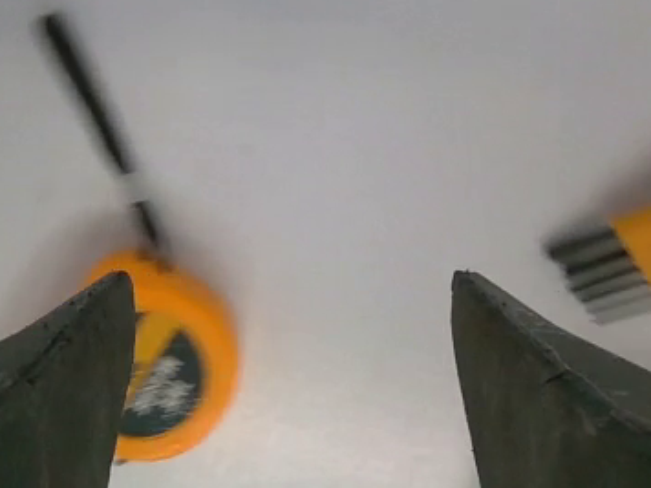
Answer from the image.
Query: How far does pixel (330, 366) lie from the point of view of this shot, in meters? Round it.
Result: Somewhere near 0.24 m.
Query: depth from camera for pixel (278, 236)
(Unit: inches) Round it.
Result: Pixel (278, 236) sits about 9 in away.
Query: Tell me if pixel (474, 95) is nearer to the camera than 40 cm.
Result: Yes.
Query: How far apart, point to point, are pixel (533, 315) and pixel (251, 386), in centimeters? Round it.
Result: They're about 14 cm apart.
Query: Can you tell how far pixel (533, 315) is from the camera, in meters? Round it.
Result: About 0.12 m.
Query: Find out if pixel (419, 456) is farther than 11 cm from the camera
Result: Yes.
